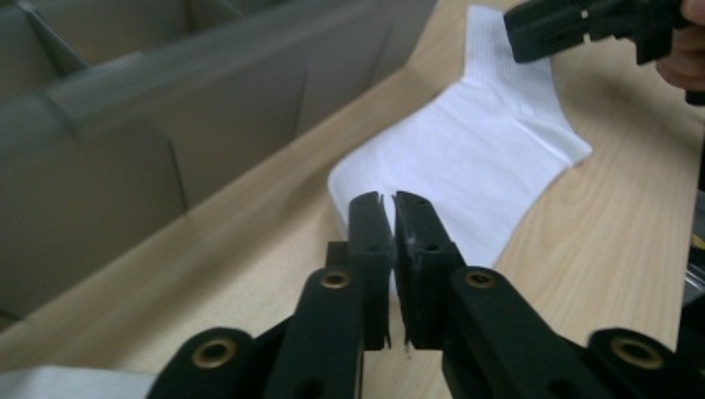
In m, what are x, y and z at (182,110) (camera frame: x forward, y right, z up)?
(0.100, -0.048, 0.025)

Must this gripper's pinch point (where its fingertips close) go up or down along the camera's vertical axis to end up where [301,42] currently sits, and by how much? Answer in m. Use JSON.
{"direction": "up", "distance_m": 0.060}

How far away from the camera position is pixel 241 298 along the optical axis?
135 mm

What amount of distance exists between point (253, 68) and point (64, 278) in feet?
0.294

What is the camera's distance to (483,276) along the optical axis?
71 millimetres

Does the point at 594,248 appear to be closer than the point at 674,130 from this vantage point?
Yes

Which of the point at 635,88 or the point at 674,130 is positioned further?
the point at 635,88

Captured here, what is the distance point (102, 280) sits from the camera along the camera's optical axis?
126 millimetres

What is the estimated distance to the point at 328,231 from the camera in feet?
0.519

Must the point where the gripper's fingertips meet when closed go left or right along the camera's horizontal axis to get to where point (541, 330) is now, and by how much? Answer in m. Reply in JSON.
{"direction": "right", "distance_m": 0.020}

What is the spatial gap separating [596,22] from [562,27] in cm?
1.8

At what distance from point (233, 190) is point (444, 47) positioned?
19.0cm

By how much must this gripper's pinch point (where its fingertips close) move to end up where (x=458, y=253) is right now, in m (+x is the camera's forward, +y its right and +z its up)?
(-0.037, 0.013, -0.004)

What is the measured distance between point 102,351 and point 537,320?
0.128 m

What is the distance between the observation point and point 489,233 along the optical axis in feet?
0.585

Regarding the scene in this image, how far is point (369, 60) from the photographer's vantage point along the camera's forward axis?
17.9 cm

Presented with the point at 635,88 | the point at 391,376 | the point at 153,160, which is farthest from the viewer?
the point at 635,88

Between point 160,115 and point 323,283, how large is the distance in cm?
6.5

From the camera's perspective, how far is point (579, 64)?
29.7cm

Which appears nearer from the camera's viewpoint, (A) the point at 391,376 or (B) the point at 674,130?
(A) the point at 391,376

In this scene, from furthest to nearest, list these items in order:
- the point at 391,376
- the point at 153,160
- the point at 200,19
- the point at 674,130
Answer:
the point at 674,130
the point at 200,19
the point at 391,376
the point at 153,160

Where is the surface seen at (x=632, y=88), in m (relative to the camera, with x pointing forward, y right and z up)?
(0.297, 0.233, 0.092)

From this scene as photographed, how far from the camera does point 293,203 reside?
16.2cm

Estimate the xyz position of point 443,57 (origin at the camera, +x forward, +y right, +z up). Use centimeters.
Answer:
(25.3, 6.4, 10.0)

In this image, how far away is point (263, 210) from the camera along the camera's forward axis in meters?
0.156

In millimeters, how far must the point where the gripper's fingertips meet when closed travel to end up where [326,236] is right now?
49

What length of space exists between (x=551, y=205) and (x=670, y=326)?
78mm
